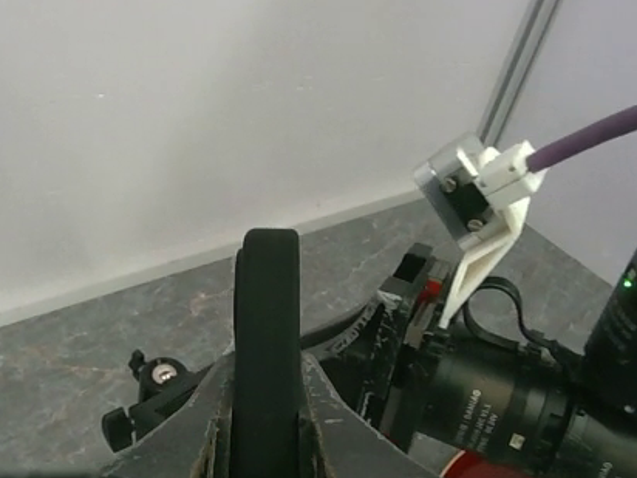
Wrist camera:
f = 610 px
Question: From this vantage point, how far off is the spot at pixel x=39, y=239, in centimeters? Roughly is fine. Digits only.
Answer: 56

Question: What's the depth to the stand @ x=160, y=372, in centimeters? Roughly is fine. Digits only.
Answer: 33

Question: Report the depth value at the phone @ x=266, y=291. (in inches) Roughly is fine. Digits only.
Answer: 5

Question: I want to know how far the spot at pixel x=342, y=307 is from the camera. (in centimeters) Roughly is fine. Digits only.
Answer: 66

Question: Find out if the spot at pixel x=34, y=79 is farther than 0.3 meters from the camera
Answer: yes

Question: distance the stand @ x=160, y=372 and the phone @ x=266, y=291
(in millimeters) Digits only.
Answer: 230

